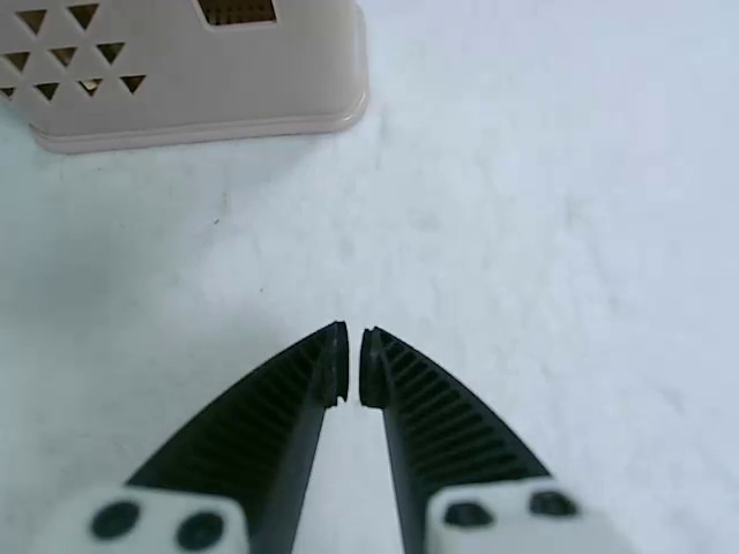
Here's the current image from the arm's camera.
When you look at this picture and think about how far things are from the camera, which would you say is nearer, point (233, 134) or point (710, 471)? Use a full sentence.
In the comparison between point (233, 134) and point (710, 471), the closer to the camera is point (710, 471).
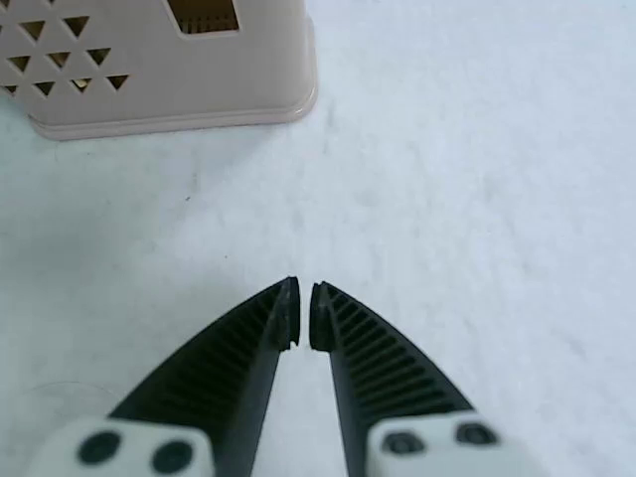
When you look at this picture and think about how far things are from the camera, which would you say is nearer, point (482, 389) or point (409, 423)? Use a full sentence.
In the comparison between point (482, 389) and point (409, 423), the closer to the camera is point (409, 423).
